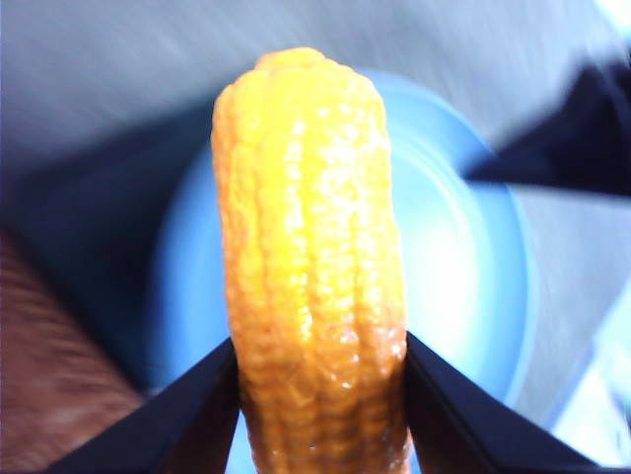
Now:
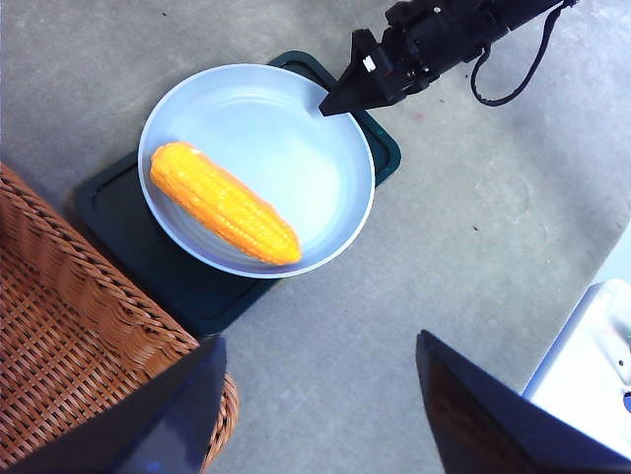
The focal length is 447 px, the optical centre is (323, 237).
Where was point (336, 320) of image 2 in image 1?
hidden
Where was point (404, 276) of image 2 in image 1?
hidden
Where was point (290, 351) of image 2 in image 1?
hidden
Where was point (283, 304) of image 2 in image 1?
hidden
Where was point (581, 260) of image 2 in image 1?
[583, 325]
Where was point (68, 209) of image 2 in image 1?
out of view
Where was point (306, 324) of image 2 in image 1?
hidden
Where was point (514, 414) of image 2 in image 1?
on the gripper
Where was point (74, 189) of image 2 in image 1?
[4, 177]
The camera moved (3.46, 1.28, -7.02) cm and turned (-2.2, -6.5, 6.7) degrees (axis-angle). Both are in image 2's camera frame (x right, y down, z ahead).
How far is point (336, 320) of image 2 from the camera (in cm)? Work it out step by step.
In image 1: hidden, so can't triangulate
Estimated depth ≈ 39.5 cm
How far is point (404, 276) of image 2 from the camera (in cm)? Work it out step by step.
In image 1: hidden, so can't triangulate
Estimated depth ≈ 42.6 cm
